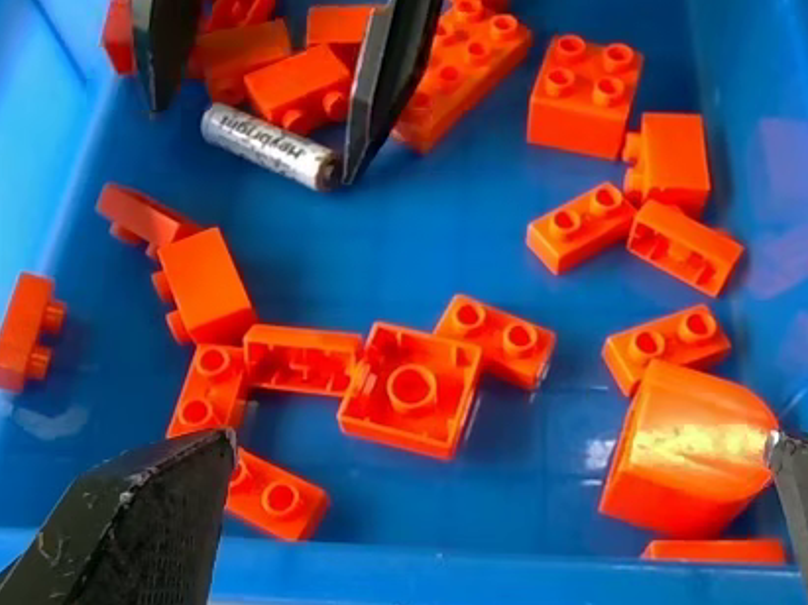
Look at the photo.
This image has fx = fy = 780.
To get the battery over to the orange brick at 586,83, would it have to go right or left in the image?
Right
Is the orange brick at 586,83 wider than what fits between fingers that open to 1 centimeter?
Yes
